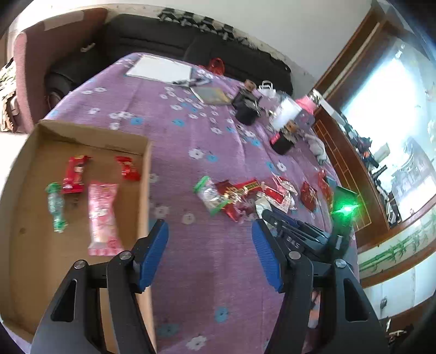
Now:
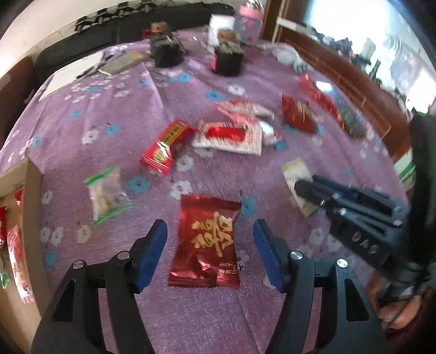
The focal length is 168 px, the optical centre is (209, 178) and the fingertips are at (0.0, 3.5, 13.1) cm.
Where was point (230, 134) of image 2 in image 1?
[276, 196]
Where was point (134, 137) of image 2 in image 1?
[226, 172]
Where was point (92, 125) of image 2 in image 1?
[197, 145]
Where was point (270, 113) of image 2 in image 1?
[295, 192]
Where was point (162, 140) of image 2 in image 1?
[245, 185]
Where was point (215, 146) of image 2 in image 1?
[268, 200]
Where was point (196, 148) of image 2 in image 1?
[259, 197]
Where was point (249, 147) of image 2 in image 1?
[282, 208]
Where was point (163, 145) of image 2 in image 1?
[245, 189]
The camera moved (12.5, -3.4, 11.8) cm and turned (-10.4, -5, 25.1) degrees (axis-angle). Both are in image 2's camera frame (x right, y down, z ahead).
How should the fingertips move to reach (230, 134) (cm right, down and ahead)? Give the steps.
Same point in image 1: (276, 196)
Lens distortion: too large to triangulate
Depth by eye ≈ 17.3 cm
Right of the camera ≈ 2.2 cm
Down from the camera ≈ -4.7 cm
From the fingertips = (right, down, depth) - fingertips = (2.2, -4.7, 17.3) - (0.0, 3.5, 13.1) = (2.2, -8.2, 4.2) cm
Between the fingers? no
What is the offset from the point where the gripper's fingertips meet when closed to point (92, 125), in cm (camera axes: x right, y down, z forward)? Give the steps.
Same point in image 1: (197, 145)
Lens distortion: too large to triangulate
Depth by eye ≈ 18.1 cm
Right of the camera ≈ -16.1 cm
Down from the camera ≈ -7.3 cm
From the fingertips = (right, down, depth) - fingertips = (-16.1, -7.3, 18.1) - (0.0, 3.5, 13.1) = (-16.1, -10.8, 5.0) cm
Between the fingers? no
